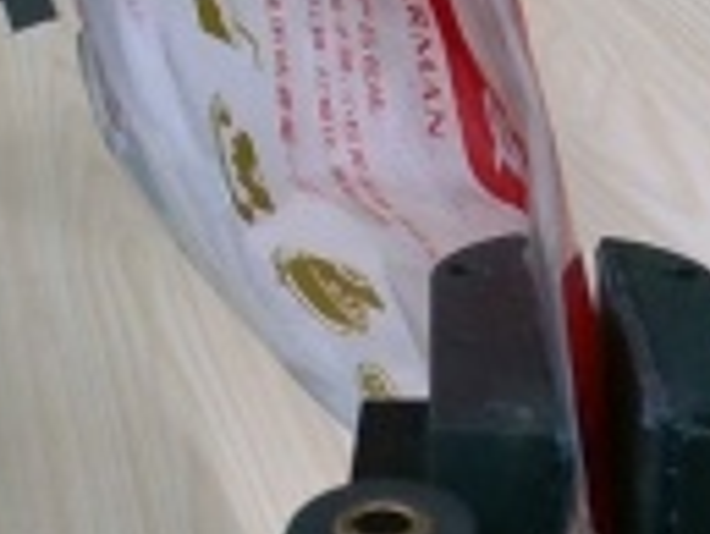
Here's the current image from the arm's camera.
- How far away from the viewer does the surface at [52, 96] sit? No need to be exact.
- The depth is 49 cm.
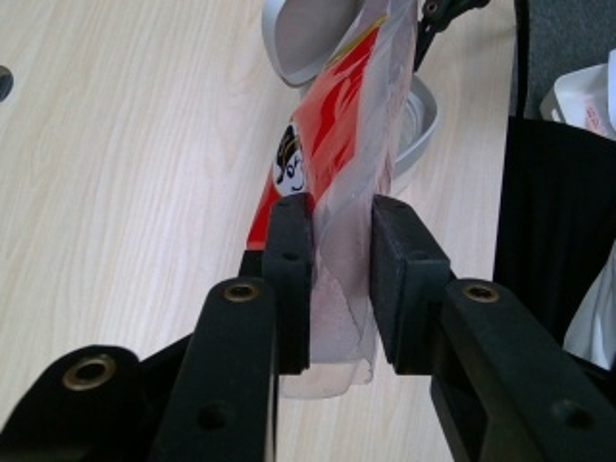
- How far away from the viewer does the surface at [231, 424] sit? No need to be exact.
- The depth is 5 cm.
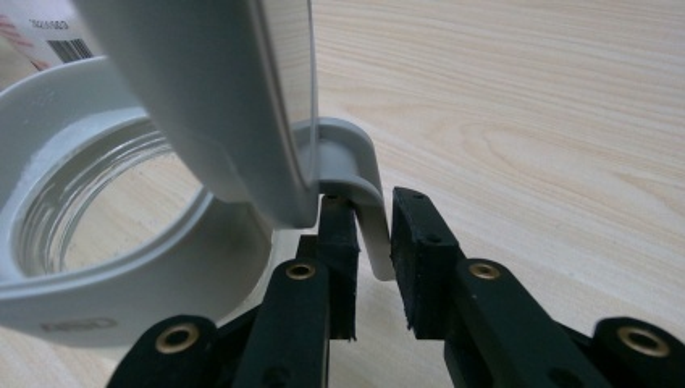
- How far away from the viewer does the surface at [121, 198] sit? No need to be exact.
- The depth is 21 cm.
